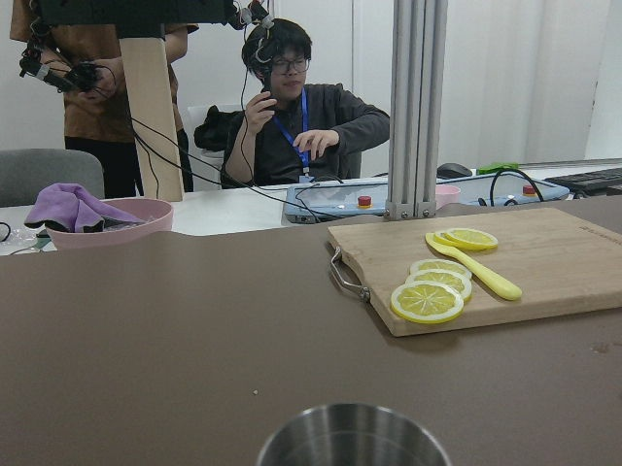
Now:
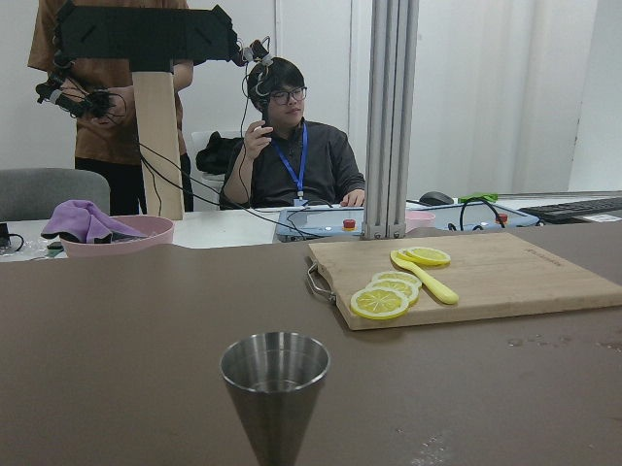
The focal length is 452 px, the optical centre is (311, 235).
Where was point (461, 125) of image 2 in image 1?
[469, 92]
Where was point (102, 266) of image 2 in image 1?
[92, 260]
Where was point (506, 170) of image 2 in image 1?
[518, 138]
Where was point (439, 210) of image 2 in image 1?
[460, 183]
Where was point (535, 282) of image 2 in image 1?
[603, 268]
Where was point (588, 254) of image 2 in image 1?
out of view
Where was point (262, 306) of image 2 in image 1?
[282, 306]
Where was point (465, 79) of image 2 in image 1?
[473, 42]
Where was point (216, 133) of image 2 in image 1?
[214, 107]
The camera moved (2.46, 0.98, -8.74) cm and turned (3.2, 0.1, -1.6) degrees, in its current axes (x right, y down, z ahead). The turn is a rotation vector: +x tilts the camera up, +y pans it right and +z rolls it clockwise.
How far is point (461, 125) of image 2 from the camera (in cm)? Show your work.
In image 1: (469, 92)
Lens distortion: small
Corrected for the turn = (469, 92) rotated by (-3.2, -0.1, 1.6) degrees = (469, 124)
Parallax in x = 469 - 461 = 8 px, too small to triangulate
Depth by eye: about 277.7 cm
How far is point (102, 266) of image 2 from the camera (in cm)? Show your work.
In image 1: (92, 260)
Lens distortion: small
Corrected for the turn = (92, 260) rotated by (-3.2, -0.1, 1.6) degrees = (89, 279)
Parallax in x = 89 - 102 = -13 px
Pixels from centre = 89 - 311 = -222 px
Depth = (focal length * move right - pixels from centre * move ahead) / parallax = (452 * 2.46 - (-222) * (-8.74)) / (-13) = (1111.92 - 1940.28) / (-13) = -828.36 / (-13) = 63.7 cm
